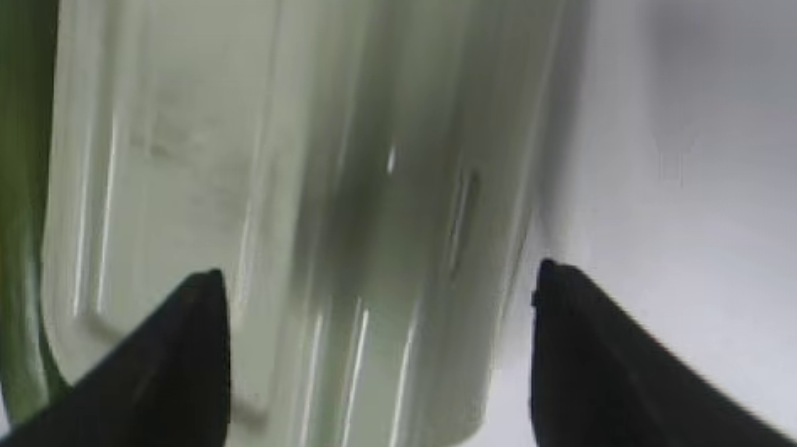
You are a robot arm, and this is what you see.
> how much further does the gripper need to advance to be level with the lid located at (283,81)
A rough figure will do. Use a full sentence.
The approach depth from the fingertips to the lid is about 4 cm.
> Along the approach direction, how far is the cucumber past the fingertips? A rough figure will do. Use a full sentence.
The remaining forward travel before the fingers are even with the cucumber is 11 cm.
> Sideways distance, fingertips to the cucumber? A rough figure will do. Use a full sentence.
Measured left/right from the fingertips, the cucumber sits 10 cm left.
